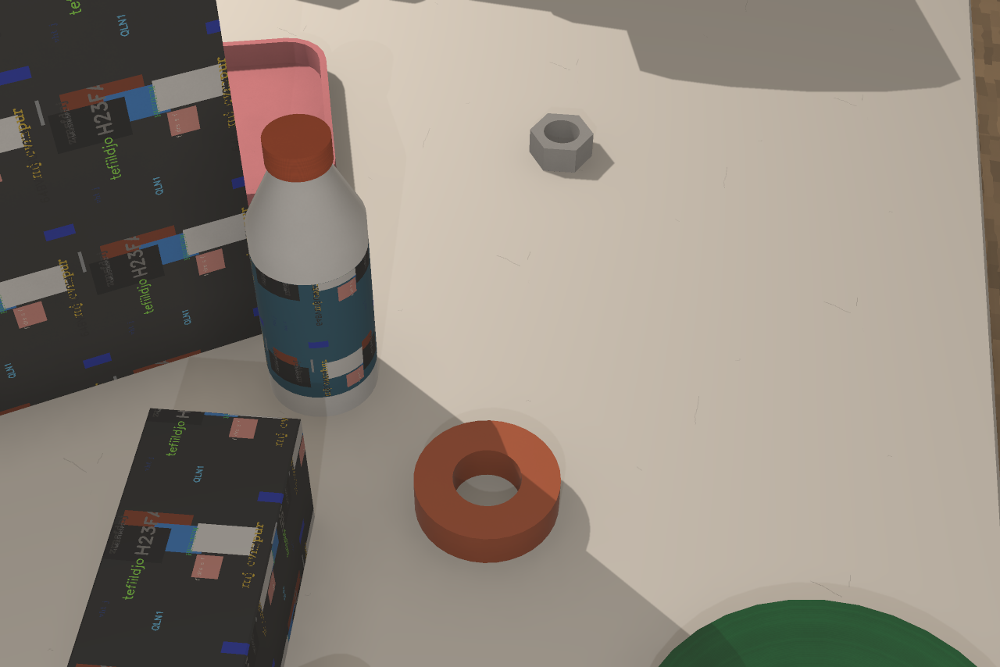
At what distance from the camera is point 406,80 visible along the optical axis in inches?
34.91

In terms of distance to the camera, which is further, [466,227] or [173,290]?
[466,227]

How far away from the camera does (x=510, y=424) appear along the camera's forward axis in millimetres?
678

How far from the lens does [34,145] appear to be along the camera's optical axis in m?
0.602

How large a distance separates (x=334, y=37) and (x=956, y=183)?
0.396 metres

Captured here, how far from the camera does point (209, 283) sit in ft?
2.295

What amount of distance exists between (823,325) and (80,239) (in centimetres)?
37.8

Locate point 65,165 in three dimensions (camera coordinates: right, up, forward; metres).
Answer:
(-0.188, 0.073, 0.616)

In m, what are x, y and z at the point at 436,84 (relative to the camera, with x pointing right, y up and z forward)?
(-0.039, 0.154, 0.884)

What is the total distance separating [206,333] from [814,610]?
0.327 metres

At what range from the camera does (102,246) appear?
655mm

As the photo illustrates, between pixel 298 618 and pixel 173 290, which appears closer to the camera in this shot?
pixel 298 618

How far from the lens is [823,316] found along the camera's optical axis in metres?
0.755

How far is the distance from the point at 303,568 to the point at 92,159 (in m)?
0.203

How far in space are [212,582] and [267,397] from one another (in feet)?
0.564

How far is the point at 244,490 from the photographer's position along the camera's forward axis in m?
0.583

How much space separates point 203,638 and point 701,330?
1.063 ft

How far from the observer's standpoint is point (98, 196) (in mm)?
635

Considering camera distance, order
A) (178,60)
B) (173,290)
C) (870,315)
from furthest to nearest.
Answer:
(870,315) → (173,290) → (178,60)

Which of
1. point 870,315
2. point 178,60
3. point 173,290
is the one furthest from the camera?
point 870,315

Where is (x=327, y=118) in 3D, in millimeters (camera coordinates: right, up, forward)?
(-100, 125, 831)

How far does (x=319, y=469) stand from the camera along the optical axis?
2.240 feet
